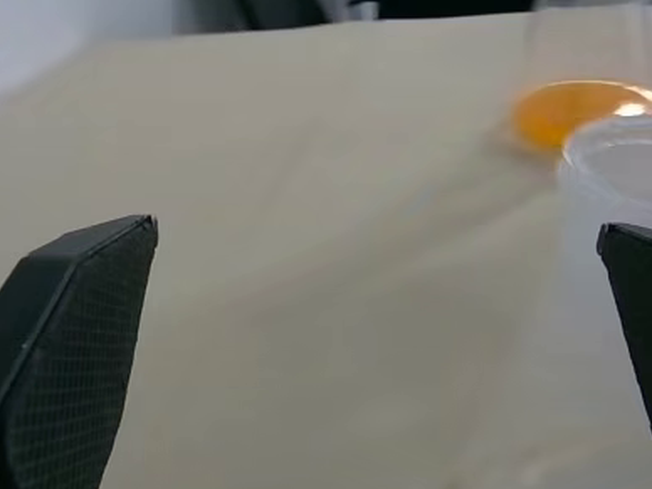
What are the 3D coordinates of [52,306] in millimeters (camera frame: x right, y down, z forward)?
(-28, 6, 68)

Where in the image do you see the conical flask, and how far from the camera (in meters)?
(592, 4), 0.347 meters

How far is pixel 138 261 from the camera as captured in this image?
0.095 m

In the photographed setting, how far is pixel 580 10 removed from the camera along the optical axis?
0.351m

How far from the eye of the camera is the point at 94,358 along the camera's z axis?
7.6 cm

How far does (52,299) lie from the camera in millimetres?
68

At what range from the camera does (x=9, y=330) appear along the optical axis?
0.066 meters

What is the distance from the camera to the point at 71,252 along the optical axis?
0.254 feet

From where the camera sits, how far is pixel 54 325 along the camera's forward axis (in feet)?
0.218

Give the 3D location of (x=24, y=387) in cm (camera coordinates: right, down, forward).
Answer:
(-2.7, 1.3, 6.1)

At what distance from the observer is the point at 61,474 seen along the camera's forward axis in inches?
2.68
